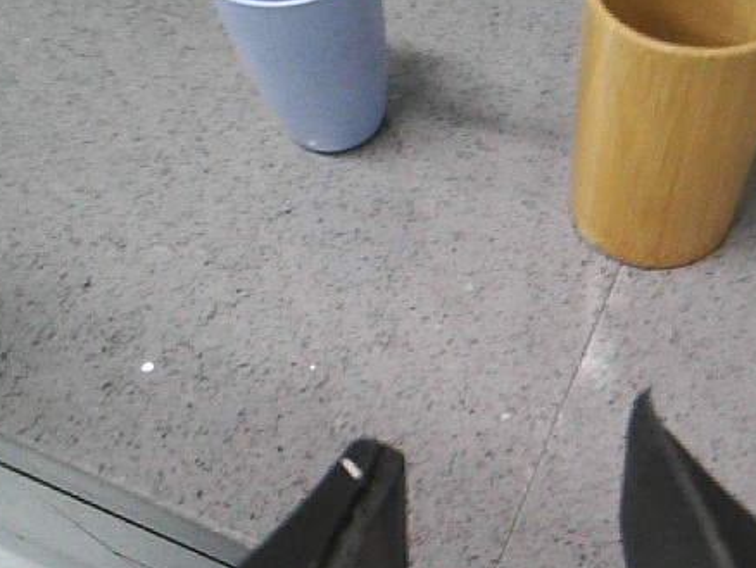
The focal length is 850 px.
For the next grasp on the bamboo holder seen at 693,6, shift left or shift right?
Right.
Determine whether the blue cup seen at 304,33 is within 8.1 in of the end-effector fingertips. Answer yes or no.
No.
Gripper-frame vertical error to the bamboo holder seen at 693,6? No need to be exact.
2 in up.
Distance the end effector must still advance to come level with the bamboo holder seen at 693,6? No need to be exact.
11 in.
